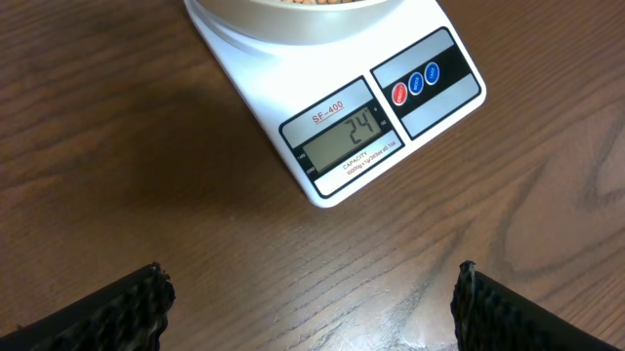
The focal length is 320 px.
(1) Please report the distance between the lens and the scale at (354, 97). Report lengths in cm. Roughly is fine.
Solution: 21 centimetres
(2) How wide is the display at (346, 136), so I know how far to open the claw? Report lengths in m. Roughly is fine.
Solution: 0.02 metres
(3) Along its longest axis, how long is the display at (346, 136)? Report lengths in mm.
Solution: 51 millimetres
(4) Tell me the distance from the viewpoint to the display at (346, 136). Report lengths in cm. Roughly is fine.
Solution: 21 centimetres
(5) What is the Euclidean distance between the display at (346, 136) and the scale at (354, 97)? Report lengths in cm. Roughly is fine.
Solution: 3 centimetres
